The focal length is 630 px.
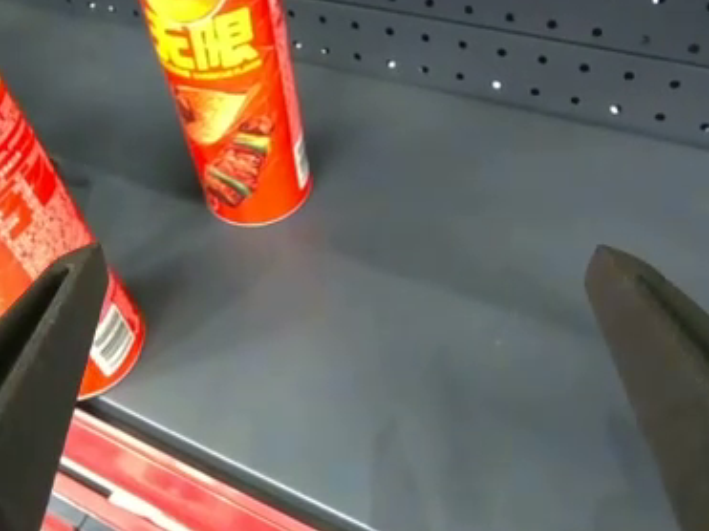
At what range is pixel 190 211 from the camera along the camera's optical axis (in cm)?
38.7

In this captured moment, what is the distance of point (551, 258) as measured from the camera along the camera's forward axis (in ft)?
1.173

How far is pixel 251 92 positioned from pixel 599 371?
21.7cm

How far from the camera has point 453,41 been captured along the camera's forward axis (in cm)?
44.3

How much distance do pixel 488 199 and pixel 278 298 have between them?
14.4cm

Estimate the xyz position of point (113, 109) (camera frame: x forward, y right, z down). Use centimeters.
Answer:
(45.7, -18.0, -11.7)

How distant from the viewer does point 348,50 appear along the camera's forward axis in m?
0.472

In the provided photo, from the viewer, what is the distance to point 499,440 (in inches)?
11.48

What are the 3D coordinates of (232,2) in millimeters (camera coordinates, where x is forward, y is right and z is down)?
(263, -52, -111)

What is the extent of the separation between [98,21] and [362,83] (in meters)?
0.259

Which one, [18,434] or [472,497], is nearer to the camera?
[18,434]

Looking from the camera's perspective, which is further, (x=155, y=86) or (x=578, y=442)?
(x=155, y=86)

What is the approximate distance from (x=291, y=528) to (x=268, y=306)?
0.116 meters

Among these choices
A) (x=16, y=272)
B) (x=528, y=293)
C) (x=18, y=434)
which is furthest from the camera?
(x=528, y=293)

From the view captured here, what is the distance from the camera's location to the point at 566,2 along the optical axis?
413 mm

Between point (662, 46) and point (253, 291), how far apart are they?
298 mm

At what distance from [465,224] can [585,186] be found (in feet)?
0.275

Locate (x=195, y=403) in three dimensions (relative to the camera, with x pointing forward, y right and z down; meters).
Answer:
(0.304, -0.079, 0.070)

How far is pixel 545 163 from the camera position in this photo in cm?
41.1

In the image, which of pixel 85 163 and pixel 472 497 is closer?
pixel 472 497

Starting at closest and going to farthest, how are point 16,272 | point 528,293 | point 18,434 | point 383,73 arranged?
point 18,434, point 16,272, point 528,293, point 383,73

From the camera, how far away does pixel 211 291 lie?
344 millimetres

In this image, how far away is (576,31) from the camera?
0.422 metres
